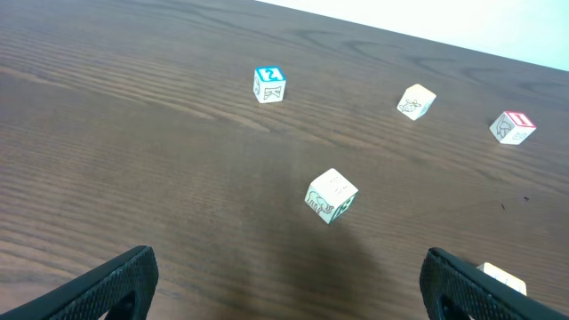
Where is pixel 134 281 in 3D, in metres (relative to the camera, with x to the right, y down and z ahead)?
(-0.044, 0.035, 0.083)

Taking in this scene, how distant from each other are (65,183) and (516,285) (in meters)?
0.357

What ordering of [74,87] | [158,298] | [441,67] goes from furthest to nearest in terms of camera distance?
[441,67] > [74,87] > [158,298]

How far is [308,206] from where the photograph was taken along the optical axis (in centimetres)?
25.9

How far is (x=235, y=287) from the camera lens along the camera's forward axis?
0.205m

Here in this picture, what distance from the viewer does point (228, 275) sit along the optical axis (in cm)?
21.0

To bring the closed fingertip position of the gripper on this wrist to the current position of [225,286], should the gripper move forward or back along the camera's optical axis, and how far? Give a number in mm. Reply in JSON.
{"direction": "forward", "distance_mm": 109}

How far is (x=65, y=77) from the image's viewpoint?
1.048 ft

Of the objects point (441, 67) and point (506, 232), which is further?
point (441, 67)

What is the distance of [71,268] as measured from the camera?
19.6 centimetres

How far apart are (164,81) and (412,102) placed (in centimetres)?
30.4

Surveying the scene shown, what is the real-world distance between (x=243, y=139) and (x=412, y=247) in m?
0.189

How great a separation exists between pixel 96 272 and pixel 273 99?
0.292 meters

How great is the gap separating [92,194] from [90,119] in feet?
0.309

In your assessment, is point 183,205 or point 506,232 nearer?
point 183,205

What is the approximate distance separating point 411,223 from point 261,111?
196 mm

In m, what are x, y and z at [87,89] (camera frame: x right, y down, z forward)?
(-0.218, -0.078, 0.313)

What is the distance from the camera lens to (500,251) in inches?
10.28

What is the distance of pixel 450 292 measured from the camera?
79mm

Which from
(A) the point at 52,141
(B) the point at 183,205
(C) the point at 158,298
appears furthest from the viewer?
(A) the point at 52,141

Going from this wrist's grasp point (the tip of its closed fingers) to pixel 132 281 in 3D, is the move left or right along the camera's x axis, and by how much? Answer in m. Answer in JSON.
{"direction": "left", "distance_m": 0.043}

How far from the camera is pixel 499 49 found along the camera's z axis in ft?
1.876

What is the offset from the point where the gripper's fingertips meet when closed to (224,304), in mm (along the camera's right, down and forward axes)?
(-42, 65, 102)

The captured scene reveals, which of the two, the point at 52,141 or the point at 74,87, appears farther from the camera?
the point at 74,87

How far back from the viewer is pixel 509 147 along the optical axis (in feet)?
1.201

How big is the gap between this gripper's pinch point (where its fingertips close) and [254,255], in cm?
13.5

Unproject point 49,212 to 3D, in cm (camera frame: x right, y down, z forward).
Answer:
(-18.2, 3.9, 21.8)
